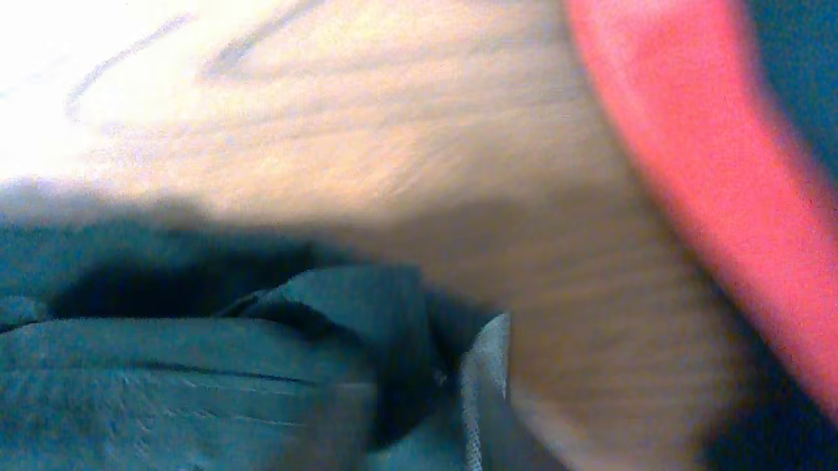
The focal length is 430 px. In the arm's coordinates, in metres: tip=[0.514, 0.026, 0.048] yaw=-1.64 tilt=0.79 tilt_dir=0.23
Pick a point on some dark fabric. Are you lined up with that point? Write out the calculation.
Dark fabric: at (214, 351)
Going straight down, the gripper lands at: (456, 384)
Gap right in the image ≈ -0.092 m
Gap up in the image ≈ 0.010 m
Image right, in the arm's axes = (cos(yaw), sin(yaw)) = (cos(-1.64), sin(-1.64)) = (-0.069, -0.998)
Image up, in the arm's axes = (-sin(yaw), cos(yaw)) = (0.998, -0.069)
Move = gap right × image right + gap up × image up = -0.092 × (-0.069, -0.998) + 0.010 × (0.998, -0.069) = (0.016, 0.091) m
Goal = tip + move = (0.514, 0.026) + (0.016, 0.091) = (0.530, 0.117) m
Length of the move = √(0.016² + 0.091²) = 0.092 m
Lined up (within 0.02 m)? 0.092 ≥ 0.02, so no
